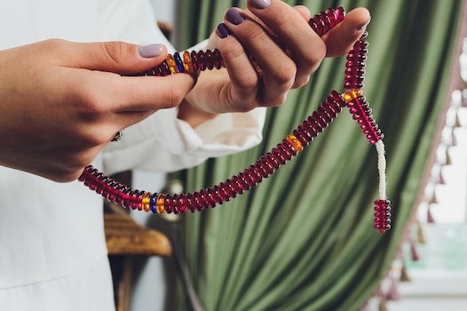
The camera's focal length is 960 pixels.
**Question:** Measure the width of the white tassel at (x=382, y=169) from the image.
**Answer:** My estimate is 0.004 m.

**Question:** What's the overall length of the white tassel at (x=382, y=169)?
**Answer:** Probably 0.034 m.

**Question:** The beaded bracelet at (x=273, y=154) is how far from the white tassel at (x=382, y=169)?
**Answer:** About 0.064 m, straight-line.

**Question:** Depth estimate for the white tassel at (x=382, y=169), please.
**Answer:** The camera is 0.561 m from the white tassel at (x=382, y=169).

